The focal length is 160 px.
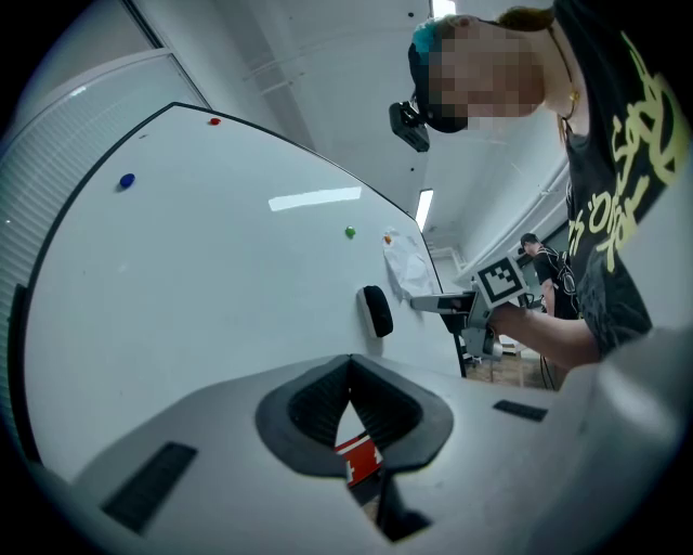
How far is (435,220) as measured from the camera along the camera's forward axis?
302.2 centimetres

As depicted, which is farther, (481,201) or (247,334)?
(481,201)

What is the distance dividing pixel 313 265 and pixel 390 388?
276 millimetres

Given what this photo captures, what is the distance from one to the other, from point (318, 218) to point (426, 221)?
3.304 meters

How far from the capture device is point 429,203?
2114mm

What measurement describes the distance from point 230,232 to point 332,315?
0.765ft

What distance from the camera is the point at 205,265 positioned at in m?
0.192

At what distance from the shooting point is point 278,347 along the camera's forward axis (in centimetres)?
22.1

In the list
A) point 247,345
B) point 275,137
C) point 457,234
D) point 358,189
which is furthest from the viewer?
point 457,234

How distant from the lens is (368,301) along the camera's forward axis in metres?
0.346

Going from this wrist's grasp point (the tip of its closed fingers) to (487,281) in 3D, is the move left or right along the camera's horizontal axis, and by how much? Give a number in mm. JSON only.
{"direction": "right", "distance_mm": 201}

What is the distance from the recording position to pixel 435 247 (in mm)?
3405

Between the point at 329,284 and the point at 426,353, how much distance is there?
389mm

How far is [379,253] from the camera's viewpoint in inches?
19.54

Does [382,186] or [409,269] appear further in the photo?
[382,186]

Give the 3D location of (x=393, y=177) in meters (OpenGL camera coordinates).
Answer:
(0.707, 1.533, -2.232)

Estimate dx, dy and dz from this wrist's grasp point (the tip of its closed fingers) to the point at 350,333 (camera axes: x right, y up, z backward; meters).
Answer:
(-0.002, -0.058, -0.204)

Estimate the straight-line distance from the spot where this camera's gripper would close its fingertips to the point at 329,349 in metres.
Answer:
0.182

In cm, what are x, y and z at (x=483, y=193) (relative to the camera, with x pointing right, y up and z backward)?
(234.7, 144.7, -216.0)

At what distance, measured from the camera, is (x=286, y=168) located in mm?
375

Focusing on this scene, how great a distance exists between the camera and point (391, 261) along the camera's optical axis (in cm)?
51.5

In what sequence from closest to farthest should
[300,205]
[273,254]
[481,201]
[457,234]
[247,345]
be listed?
[247,345] → [273,254] → [300,205] → [481,201] → [457,234]

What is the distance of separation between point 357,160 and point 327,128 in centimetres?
60.7

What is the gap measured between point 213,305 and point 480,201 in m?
3.601

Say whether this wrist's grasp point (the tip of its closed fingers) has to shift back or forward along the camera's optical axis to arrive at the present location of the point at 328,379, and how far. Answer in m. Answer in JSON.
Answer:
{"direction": "back", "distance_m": 0.029}

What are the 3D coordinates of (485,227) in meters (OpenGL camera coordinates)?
(2.449, 0.891, -2.330)

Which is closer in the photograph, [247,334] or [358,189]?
[247,334]
